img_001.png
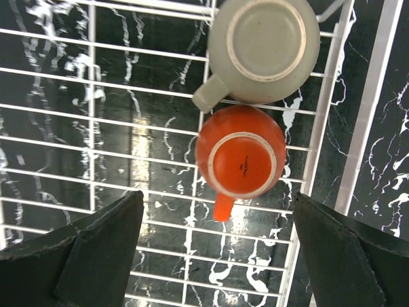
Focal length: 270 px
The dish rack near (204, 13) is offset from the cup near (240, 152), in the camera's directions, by 24 millimeters to the left, 120 millimeters up and 73 millimeters forward.
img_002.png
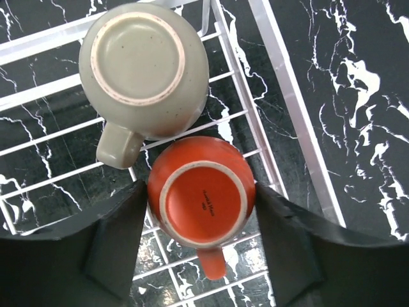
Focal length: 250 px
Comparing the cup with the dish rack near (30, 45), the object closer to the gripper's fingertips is the cup.
